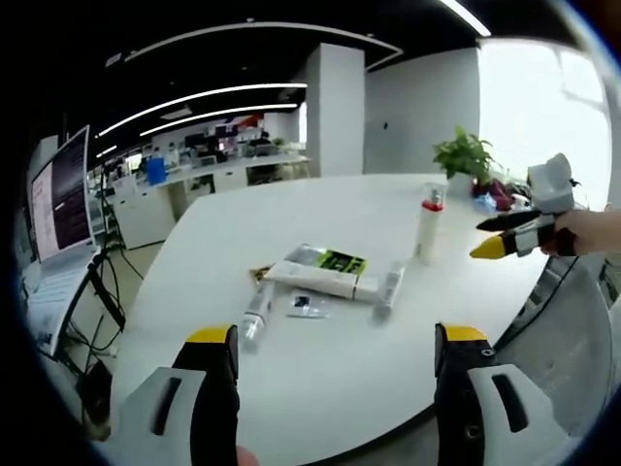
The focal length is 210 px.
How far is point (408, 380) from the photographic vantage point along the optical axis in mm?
190

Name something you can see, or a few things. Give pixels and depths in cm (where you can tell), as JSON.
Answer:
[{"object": "potted green plant", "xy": [463, 155], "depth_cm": 81.0}, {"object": "white square column", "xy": [334, 107], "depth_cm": 239.4}, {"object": "round white table", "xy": [320, 340], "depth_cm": 25.2}, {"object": "monitor", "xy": [63, 195]}, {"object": "bright window", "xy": [543, 107]}]

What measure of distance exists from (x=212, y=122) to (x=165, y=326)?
581.9cm

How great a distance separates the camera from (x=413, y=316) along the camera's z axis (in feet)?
0.928

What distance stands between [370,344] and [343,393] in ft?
0.264

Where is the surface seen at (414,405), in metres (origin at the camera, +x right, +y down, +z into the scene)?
(0.093, 0.184, 0.158)

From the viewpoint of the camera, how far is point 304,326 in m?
0.273

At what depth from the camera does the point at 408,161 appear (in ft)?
9.099

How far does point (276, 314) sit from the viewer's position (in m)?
0.292

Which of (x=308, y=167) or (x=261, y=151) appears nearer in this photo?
(x=308, y=167)

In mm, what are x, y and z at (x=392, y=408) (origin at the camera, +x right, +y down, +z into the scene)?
(67, 183, 160)

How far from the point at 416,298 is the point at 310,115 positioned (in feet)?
10.014

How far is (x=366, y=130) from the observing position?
132.68 inches

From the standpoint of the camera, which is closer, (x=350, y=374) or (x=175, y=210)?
(x=350, y=374)

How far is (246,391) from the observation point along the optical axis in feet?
0.573

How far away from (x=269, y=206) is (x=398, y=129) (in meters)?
2.860

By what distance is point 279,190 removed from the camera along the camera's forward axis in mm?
944
